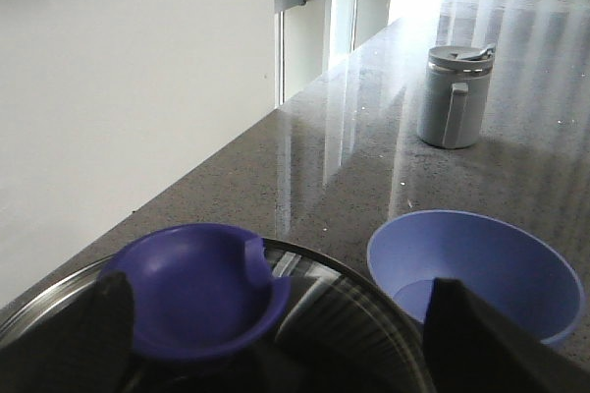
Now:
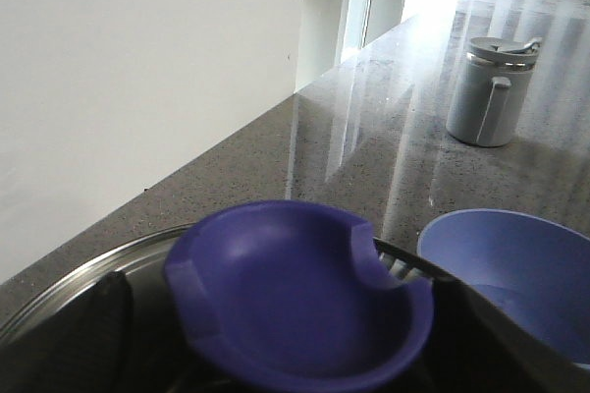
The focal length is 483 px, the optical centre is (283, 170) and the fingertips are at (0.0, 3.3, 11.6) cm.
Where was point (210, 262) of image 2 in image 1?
[134, 276]
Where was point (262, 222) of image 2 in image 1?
[177, 242]
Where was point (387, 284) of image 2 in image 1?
[265, 282]
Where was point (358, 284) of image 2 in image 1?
[247, 284]
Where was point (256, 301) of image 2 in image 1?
[164, 303]
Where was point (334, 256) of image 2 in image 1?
[231, 264]
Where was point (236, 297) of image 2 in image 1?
[148, 301]
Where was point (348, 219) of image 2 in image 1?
[242, 235]
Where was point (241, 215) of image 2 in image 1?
[160, 238]
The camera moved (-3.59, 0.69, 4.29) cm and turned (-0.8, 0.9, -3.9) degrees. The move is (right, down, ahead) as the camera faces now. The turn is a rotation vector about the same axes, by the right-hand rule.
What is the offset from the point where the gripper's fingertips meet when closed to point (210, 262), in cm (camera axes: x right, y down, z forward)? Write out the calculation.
Same point in image 1: (134, 276)
Lens distortion: small
Without the rotation = (134, 276) rotated by (0.8, -0.9, 3.9) degrees = (119, 259)
Parallax in x = 119 - 210 = -91 px
Pixels from centre = 119 - 283 = -164 px
Depth = (focal length * move right - pixels from centre * move ahead) / parallax = (483 * (-3.59) - (-164) * 4.29) / (-91) = (-1733.97 - (-703.56)) / (-91) = -1030.41 / (-91) = 11.3 cm
Right of the camera = (x - centre x) * depth / focal length = (210 - 283) * 11.3 / 483 = -1.7 cm
Down from the camera = (y - centre y) * depth / focal length = (262 - 170) * 11.3 / 483 = 2.2 cm
From the fingertips = (right, down, depth) - fingertips = (-1.7, 2.2, 11.3) - (0.0, 3.3, 11.6) = (-1.7, -1.1, -0.3) cm
Between the fingers? maybe
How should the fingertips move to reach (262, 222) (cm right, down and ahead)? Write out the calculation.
Same point in image 1: (177, 242)
Lens distortion: small
Without the rotation = (177, 242) rotated by (0.8, -0.9, 3.9) degrees = (165, 228)
Parallax in x = 165 - 262 = -97 px
Pixels from centre = 165 - 283 = -118 px
Depth = (focal length * move right - pixels from centre * move ahead) / parallax = (483 * (-3.59) - (-118) * 4.29) / (-97) = (-1733.97 - (-506.22)) / (-97) = -1227.75 / (-97) = 12.7 cm
Right of the camera = (x - centre x) * depth / focal length = (262 - 283) * 12.7 / 483 = -0.6 cm
Down from the camera = (y - centre y) * depth / focal length = (222 - 170) * 12.7 / 483 = 1.4 cm
From the fingertips = (right, down, depth) - fingertips = (-0.6, 1.4, 12.7) - (0.0, 3.3, 11.6) = (-0.6, -1.9, 1.1) cm
Between the fingers? no
